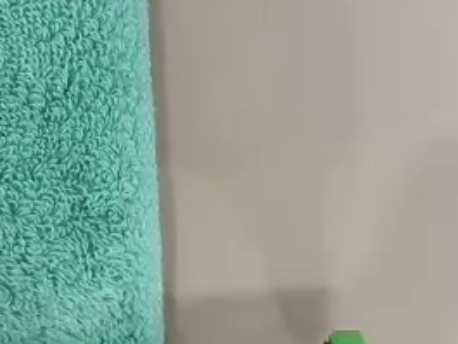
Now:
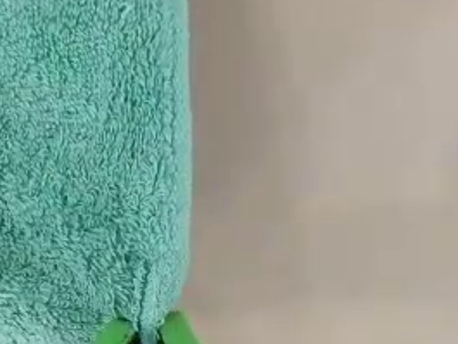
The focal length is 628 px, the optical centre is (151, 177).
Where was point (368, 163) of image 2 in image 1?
[454, 167]
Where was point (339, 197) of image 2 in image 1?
[415, 212]
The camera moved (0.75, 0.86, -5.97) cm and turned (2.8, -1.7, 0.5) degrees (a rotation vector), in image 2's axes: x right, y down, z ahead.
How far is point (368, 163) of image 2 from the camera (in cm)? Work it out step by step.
In image 1: (454, 167)
Lens distortion: too large to triangulate
Estimated depth ≈ 20.4 cm
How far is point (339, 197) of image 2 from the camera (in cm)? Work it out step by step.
In image 1: (415, 212)
Lens distortion: too large to triangulate
Estimated depth ≈ 20.7 cm
